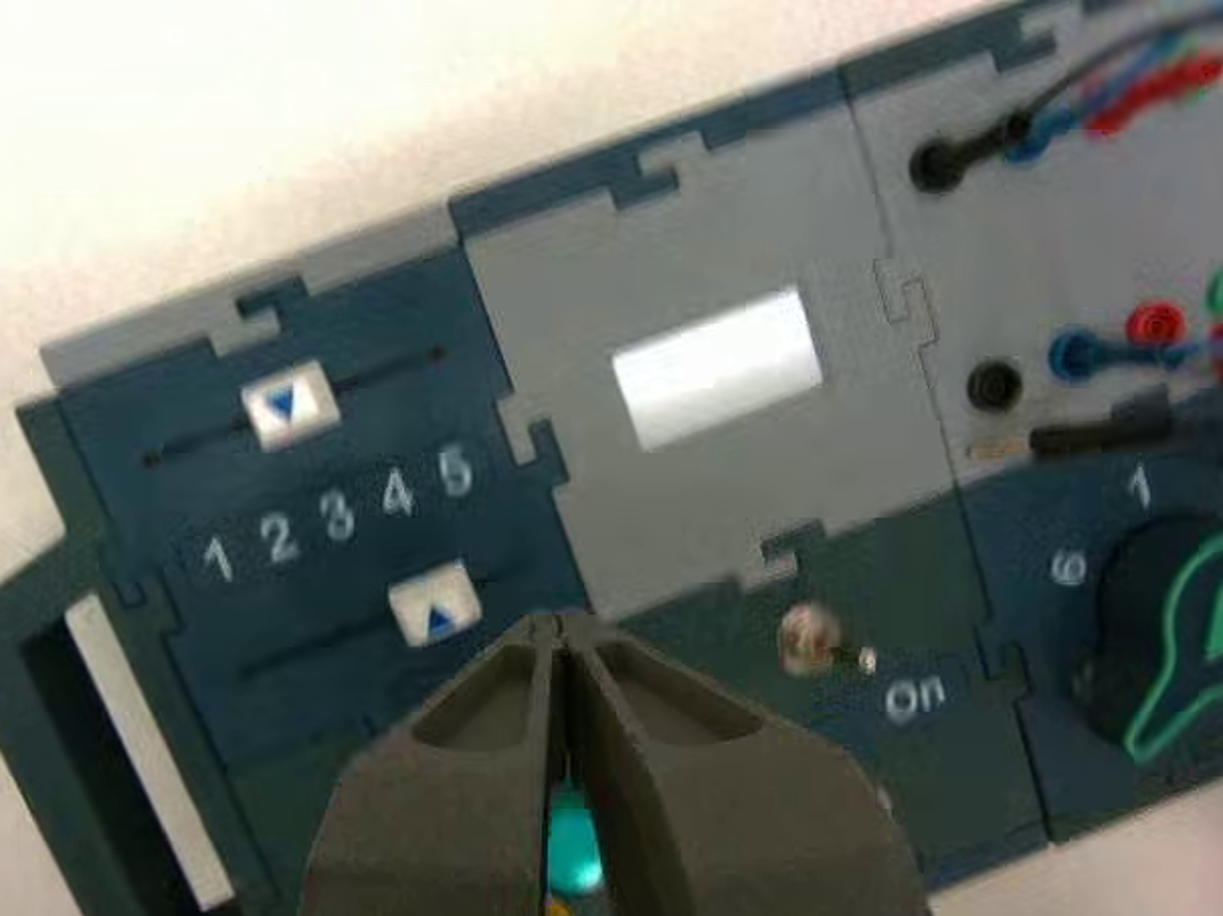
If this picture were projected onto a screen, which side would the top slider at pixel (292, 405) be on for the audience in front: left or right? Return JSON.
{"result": "left"}
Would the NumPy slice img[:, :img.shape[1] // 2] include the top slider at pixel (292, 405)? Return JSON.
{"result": "yes"}
